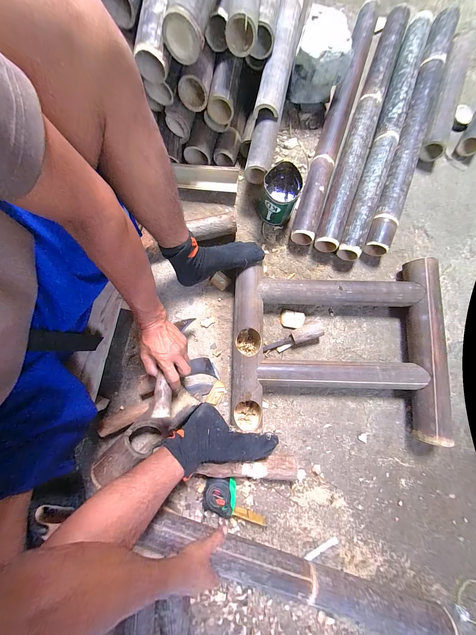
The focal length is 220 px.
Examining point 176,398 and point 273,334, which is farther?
point 273,334

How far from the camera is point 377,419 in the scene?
0.565 meters

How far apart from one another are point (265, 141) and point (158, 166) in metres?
0.338

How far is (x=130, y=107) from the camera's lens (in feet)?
0.892

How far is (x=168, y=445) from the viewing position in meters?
0.474

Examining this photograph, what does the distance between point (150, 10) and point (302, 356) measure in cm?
76.3

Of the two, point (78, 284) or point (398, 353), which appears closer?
point (78, 284)

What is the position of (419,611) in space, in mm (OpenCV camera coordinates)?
(380, 614, 463)

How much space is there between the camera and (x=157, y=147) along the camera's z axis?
0.332 meters

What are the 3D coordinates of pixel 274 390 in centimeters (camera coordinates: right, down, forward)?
(9.8, 19.3, 58.5)

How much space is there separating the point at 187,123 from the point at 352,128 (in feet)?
1.487

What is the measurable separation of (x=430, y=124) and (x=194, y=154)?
0.642m

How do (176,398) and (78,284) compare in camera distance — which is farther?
(176,398)

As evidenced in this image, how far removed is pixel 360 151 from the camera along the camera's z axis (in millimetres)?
597

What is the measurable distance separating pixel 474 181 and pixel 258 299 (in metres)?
0.723

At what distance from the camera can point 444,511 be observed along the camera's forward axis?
53.6 centimetres

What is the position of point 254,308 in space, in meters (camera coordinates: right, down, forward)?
(0.041, -0.022, 0.545)

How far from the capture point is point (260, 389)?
53.8 cm

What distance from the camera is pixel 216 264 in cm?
54.4

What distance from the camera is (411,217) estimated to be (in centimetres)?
63.6

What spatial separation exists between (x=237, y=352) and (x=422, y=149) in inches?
30.00

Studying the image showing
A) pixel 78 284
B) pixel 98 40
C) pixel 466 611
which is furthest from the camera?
pixel 466 611

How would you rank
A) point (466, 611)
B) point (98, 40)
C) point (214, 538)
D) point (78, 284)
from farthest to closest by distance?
point (466, 611), point (214, 538), point (78, 284), point (98, 40)
